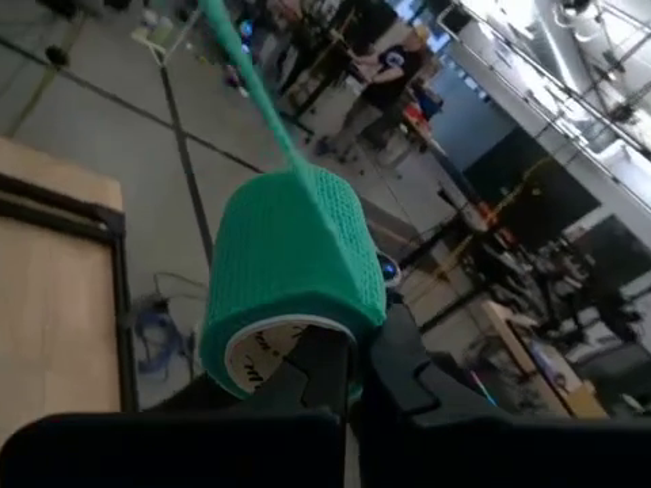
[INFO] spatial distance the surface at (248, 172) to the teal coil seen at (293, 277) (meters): 3.23
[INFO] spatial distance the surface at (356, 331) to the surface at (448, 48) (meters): 5.49
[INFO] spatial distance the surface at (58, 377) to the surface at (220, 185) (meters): 2.37
